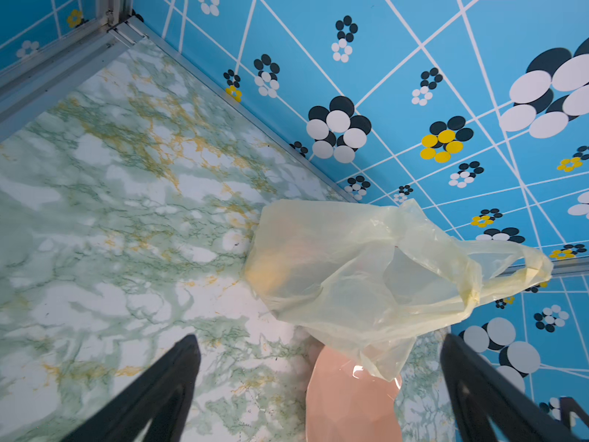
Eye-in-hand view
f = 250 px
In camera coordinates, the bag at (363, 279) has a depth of 305 mm.
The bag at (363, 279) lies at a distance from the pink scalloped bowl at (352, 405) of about 348 mm.
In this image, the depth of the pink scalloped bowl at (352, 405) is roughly 511 mm.
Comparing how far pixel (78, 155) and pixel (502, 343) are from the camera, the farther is pixel (502, 343).
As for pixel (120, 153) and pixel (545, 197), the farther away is pixel (545, 197).
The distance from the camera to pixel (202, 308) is 422 mm.
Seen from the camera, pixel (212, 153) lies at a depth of 495 mm.
